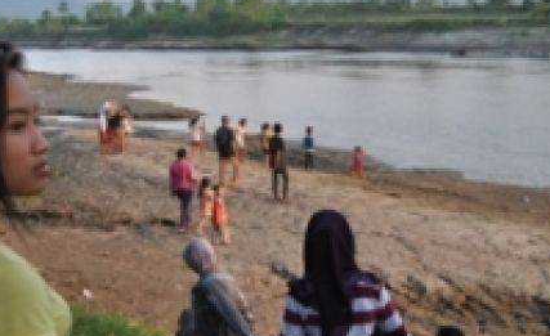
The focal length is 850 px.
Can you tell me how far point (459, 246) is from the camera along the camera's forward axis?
14756 mm

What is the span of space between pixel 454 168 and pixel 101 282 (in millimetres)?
16938

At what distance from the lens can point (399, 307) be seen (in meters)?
11.9

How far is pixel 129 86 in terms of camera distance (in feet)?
167

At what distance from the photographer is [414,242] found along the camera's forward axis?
14.7 metres

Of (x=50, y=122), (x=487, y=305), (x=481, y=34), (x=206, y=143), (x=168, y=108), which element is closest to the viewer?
(x=487, y=305)

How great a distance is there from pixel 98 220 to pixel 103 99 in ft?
90.6

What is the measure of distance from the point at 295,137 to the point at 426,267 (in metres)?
19.3

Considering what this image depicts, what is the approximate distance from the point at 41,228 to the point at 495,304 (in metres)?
7.22

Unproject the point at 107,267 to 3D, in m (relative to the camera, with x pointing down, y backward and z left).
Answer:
(1.41, -11.99, 2.38)

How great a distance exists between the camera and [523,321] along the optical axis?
1188 cm

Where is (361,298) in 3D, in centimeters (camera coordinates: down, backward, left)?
(51, -338, -34)

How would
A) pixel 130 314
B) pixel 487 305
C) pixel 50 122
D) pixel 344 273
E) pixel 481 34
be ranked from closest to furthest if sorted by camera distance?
1. pixel 344 273
2. pixel 130 314
3. pixel 487 305
4. pixel 50 122
5. pixel 481 34

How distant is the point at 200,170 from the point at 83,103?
21.7 m

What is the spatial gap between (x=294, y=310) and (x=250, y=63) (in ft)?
232

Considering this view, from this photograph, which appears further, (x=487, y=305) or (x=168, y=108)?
(x=168, y=108)

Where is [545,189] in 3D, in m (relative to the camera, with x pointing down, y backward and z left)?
(0.57, -22.59, -7.05)

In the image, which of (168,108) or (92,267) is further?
(168,108)

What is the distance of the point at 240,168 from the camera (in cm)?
1991

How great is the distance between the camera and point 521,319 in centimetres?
1192

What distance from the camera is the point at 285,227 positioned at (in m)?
14.9

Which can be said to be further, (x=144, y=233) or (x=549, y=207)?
(x=549, y=207)

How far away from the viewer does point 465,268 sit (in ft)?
44.5
